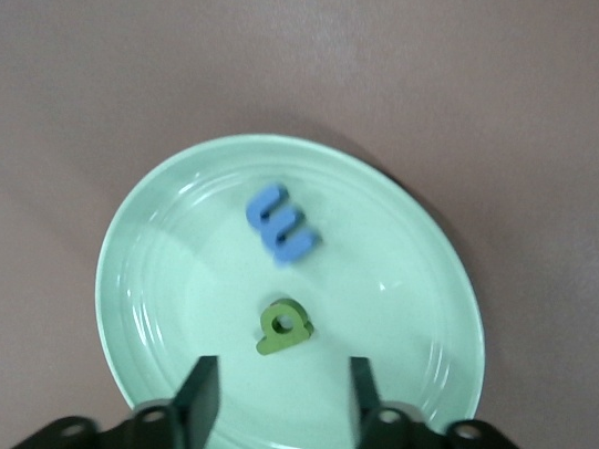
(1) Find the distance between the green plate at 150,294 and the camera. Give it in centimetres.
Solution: 24.6 cm
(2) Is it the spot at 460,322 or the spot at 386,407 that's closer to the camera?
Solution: The spot at 386,407
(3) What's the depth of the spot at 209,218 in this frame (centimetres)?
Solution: 22.8 cm
